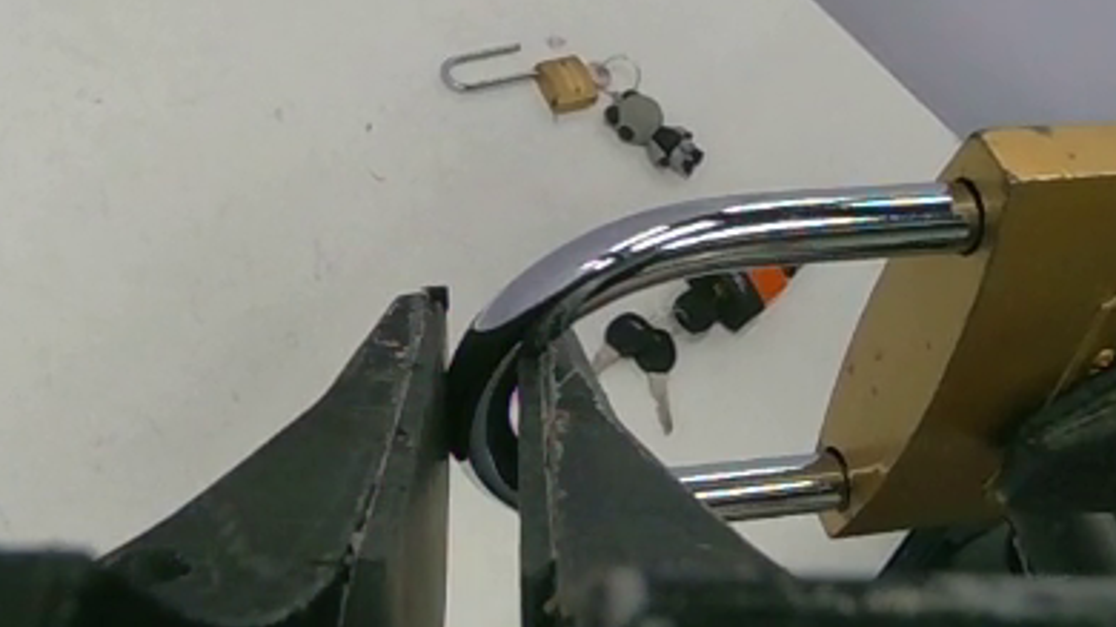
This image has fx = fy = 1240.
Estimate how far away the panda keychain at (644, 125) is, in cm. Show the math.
Actual size ≈ 5.8 cm
Endpoints: (614, 99), (694, 168)
Apparent size = √((694 - 614)² + (168 - 99)²) = 106 px
Distance = focal length × actual size / apparent size = 1240 × 5.8 / 106 = 67.8 cm
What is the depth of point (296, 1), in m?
0.661
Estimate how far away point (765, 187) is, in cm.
71.0
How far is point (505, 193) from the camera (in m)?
0.645
